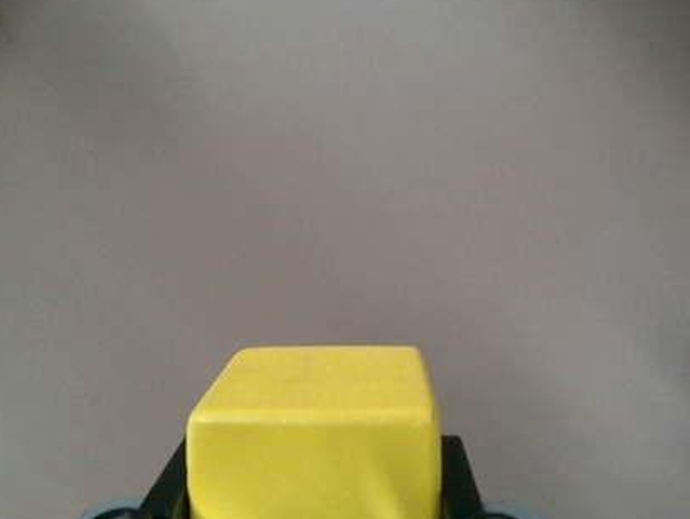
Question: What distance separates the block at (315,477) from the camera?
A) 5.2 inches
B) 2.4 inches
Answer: A

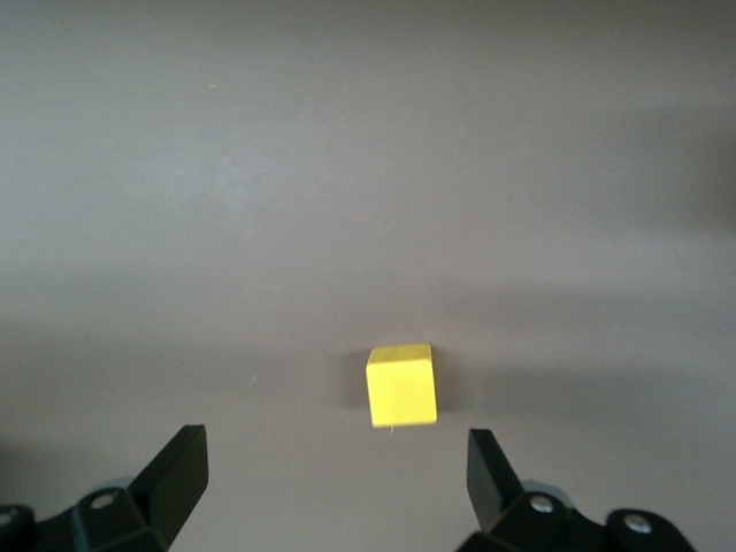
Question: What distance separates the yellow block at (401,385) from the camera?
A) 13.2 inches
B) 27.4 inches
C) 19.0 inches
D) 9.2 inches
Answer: A

